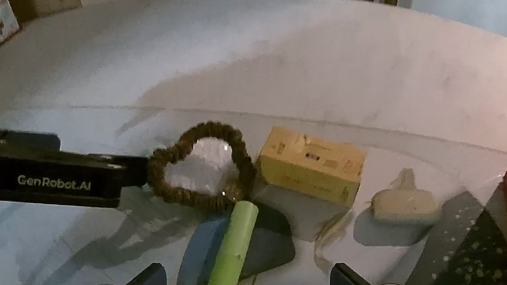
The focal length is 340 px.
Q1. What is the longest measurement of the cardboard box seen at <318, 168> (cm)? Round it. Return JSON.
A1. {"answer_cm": 7}

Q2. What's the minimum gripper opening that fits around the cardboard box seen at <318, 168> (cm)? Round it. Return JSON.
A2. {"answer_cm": 4}

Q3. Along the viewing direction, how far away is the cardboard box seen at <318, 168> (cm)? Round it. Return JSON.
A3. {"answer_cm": 21}

